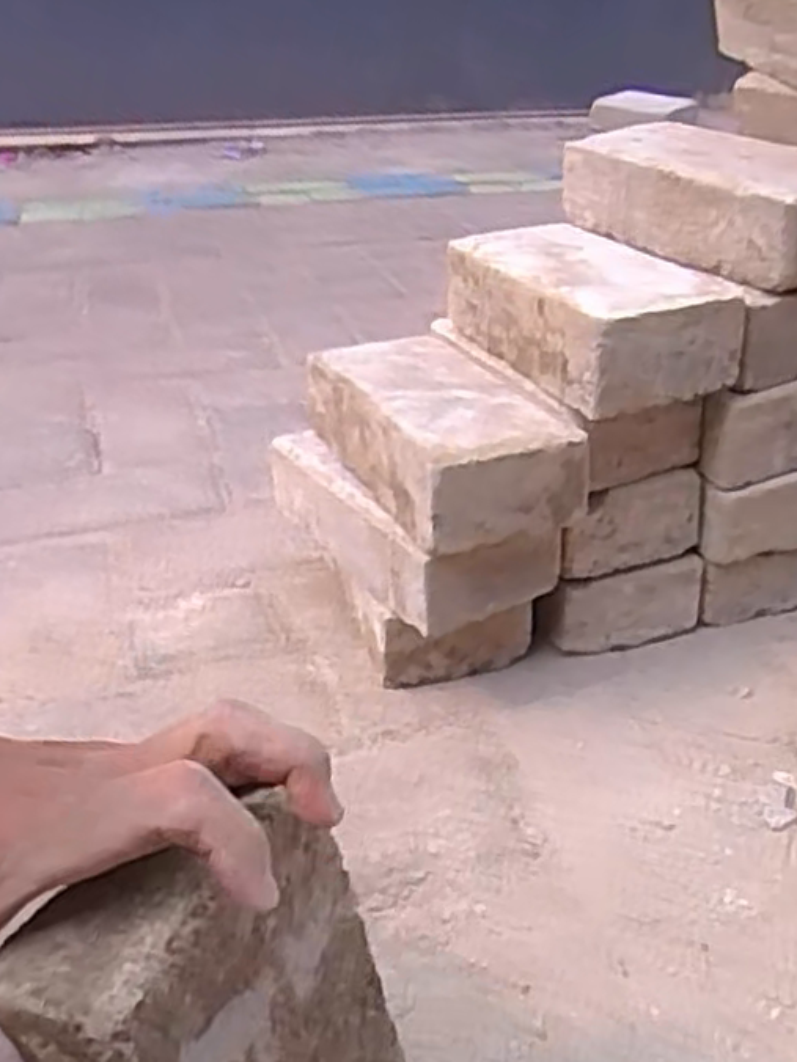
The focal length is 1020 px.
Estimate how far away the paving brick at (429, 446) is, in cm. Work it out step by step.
Edges: (308, 357), (566, 525)
Physical size ≈ 19.9 cm
Size in the image = √((566 − 308)² + (525 − 357)²) = 308 px
Distance = focal length × physical size / size in the image = 1020 × 19.9 / 308 = 65.9 cm
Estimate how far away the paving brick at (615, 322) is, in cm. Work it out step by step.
Edges: (447, 264), (740, 370)
Physical size ≈ 20.8 cm
Size in the image = √((740 − 447)² + (370 − 264)²) = 312 px
Distance = focal length × physical size / size in the image = 1020 × 20.8 / 312 = 68.0 cm
